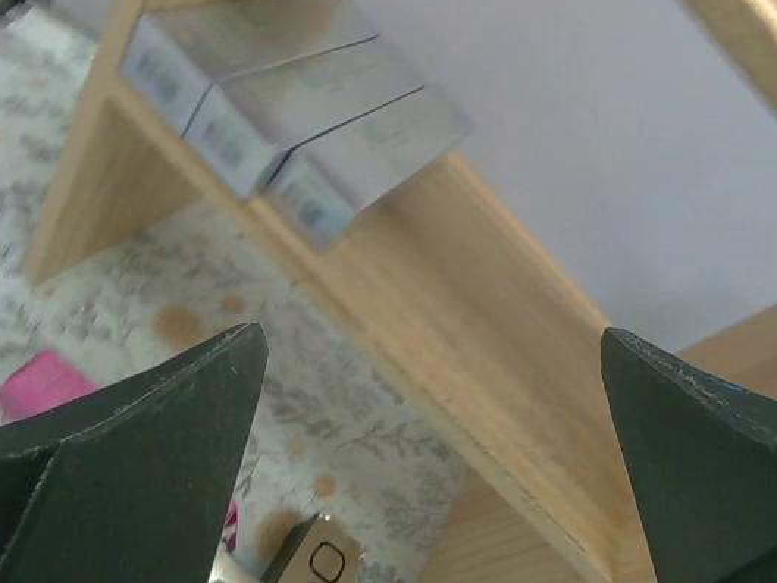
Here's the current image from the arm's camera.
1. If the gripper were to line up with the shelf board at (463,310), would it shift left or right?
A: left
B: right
B
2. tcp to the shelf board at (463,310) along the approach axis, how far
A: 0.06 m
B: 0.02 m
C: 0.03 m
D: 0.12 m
D
